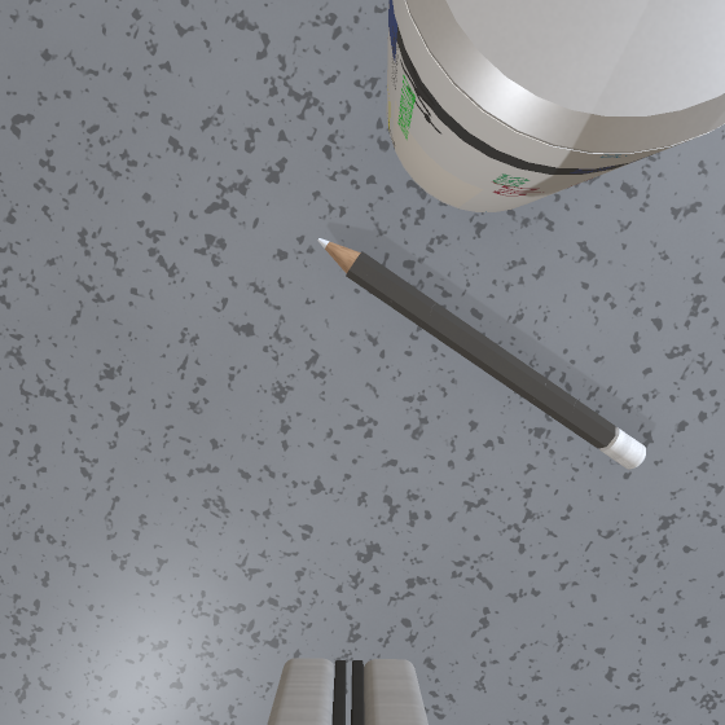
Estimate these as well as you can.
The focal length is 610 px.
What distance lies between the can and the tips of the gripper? Roughly 3.7in
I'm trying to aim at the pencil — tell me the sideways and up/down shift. Right: 1.8in, up: 1.4in
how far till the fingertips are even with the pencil Roughly 4.6in
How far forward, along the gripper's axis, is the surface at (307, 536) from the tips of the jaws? Roughly 5.0in
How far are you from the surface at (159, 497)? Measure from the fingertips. Roughly 5.9in
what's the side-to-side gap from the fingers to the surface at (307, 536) Left: 0.7in
